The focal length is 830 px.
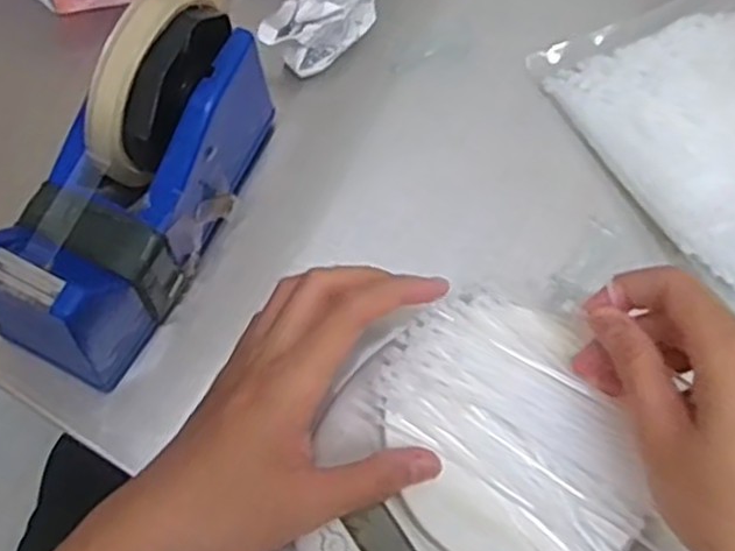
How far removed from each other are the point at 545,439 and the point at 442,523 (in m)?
0.05

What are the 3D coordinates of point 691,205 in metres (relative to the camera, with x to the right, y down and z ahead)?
(0.154, -0.035, 0.419)

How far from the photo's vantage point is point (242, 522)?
307 mm

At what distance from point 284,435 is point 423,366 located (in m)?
0.06

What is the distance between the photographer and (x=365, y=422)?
0.35 metres

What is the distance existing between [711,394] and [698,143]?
18.0 centimetres

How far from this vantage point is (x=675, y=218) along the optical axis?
0.42 metres

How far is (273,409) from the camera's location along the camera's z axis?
311mm

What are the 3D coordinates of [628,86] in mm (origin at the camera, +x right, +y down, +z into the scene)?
(132, -98, 439)

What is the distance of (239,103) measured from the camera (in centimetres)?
36.0

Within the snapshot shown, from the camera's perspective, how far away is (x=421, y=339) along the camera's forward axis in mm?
345

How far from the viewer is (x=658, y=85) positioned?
1.442ft

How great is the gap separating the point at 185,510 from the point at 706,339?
0.19 meters

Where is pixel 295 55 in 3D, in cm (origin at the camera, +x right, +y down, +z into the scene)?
(-3.8, -11.5, 42.5)

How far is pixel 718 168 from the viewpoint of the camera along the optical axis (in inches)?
16.64

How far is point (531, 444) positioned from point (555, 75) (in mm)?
203

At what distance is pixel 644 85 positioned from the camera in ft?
1.44
